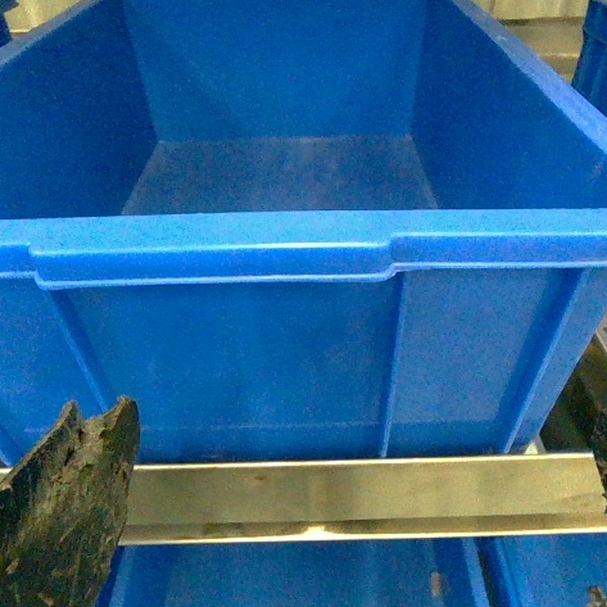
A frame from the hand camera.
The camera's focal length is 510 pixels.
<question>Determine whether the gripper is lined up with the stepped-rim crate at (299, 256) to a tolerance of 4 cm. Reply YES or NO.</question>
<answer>YES.</answer>
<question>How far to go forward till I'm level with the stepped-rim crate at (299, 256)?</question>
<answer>~74 mm.</answer>
